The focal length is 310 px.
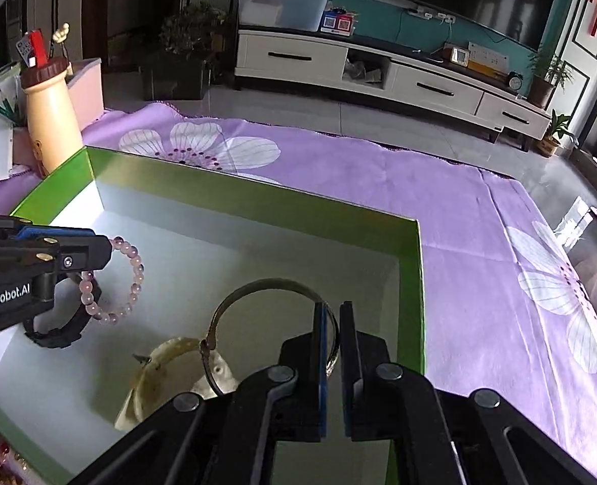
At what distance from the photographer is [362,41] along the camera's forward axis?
1435 millimetres

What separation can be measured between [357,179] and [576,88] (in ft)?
8.277

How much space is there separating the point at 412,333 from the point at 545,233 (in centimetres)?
33.8

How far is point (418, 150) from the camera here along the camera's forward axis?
141.1 cm

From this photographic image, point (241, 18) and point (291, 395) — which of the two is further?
point (241, 18)

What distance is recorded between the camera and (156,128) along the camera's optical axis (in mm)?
389

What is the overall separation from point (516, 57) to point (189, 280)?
7.635 feet

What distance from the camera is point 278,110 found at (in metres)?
1.499

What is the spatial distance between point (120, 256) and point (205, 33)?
177.8 centimetres

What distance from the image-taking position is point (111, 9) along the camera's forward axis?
185.2 centimetres

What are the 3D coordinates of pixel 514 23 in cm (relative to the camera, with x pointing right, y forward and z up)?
(133.5, 125.9, 141.6)

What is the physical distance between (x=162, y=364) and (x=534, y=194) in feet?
6.031

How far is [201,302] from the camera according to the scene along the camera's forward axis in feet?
0.701

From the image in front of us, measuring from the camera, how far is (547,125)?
58.71 inches

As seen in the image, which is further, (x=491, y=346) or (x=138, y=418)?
(x=491, y=346)

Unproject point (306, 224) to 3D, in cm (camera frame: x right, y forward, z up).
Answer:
(0.5, 21.3, 1.2)

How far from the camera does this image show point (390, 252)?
211 mm

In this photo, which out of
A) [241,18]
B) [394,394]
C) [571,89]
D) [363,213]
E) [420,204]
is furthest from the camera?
[571,89]

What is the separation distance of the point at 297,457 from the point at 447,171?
1.299 feet

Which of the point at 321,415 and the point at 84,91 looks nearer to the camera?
the point at 321,415

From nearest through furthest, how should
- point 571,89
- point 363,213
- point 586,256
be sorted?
point 363,213 < point 586,256 < point 571,89

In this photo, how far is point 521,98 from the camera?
1.484 meters

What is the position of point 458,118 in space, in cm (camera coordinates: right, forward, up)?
(95.5, 160.2, 75.7)
